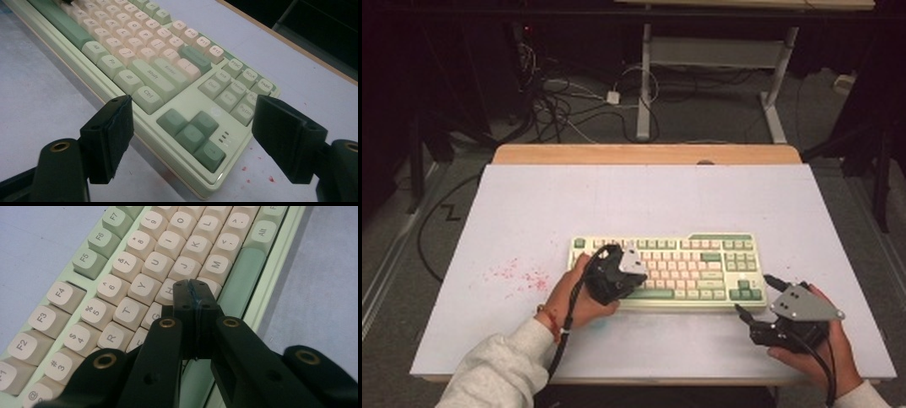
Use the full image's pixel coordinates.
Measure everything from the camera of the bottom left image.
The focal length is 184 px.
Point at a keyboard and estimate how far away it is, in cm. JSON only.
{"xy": [127, 269], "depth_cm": 12.2}
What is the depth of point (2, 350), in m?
0.155
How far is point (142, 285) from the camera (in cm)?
11.9
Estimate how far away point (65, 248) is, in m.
0.183
